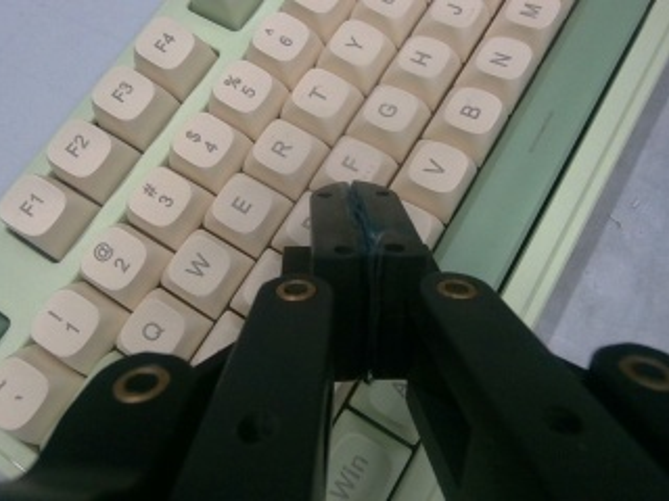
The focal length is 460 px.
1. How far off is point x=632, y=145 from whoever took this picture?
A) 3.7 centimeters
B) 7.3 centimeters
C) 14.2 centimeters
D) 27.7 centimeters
C
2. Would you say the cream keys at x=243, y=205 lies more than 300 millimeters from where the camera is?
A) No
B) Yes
A
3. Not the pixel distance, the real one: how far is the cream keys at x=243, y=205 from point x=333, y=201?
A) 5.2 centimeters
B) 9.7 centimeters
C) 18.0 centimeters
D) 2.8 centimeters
D
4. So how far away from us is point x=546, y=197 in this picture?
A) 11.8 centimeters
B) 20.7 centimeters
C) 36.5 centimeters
A
